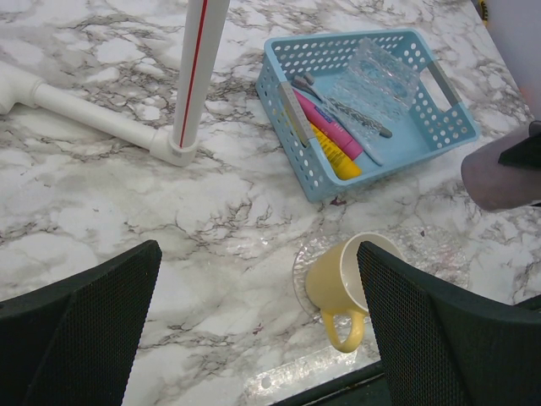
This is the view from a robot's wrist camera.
Input: Would it be correct to say the yellow mug @ (335, 289) sits farther from the lens than the pink tube @ (316, 116)?
A) no B) yes
Output: A)
Input: If this image loads line by line from the bottom up, which of the pink tube @ (316, 116) or the yellow mug @ (335, 289) appears on screen first?
A) the yellow mug B) the pink tube
Output: A)
